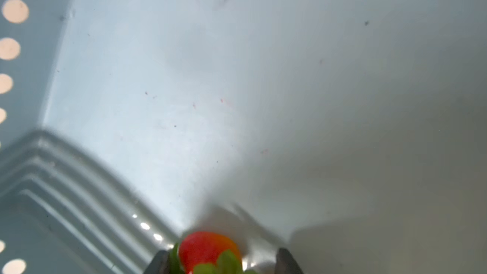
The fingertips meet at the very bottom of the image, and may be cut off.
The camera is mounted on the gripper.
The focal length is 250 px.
**How far is the red strawberry near column 203, row 245 from the end of the gripper fingers? Roughly is fine. Reply in plain English.**
Distance is 9 mm.

